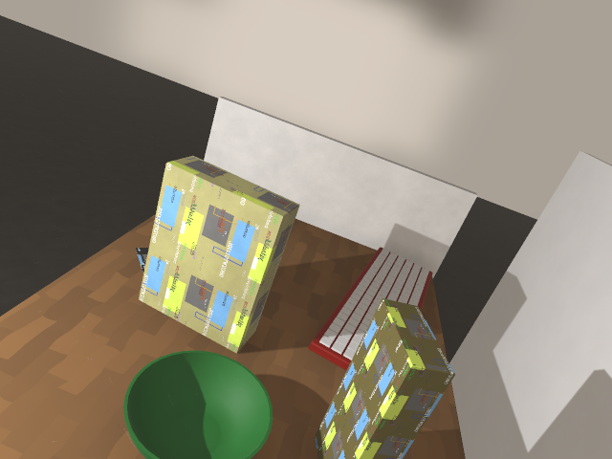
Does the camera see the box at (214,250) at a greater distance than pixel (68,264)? no
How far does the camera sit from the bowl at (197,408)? Depth: 0.466m.
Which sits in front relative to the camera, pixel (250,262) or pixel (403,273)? Pixel (250,262), I think.
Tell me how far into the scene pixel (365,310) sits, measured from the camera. 0.727m from the camera.
